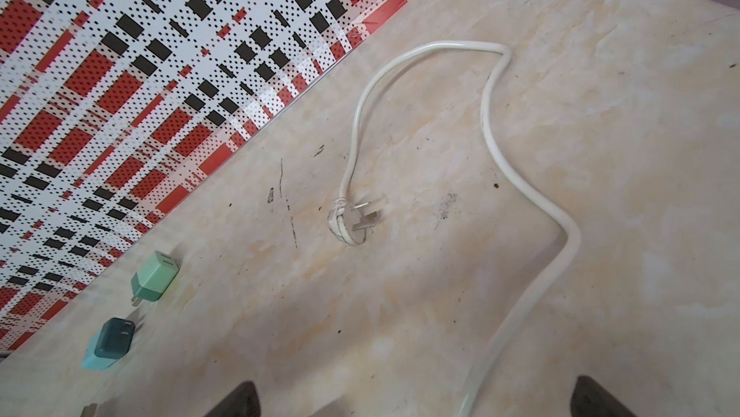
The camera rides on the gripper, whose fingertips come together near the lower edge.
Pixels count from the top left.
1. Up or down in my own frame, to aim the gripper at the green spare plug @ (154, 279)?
down
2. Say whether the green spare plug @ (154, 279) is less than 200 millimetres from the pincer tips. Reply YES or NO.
NO
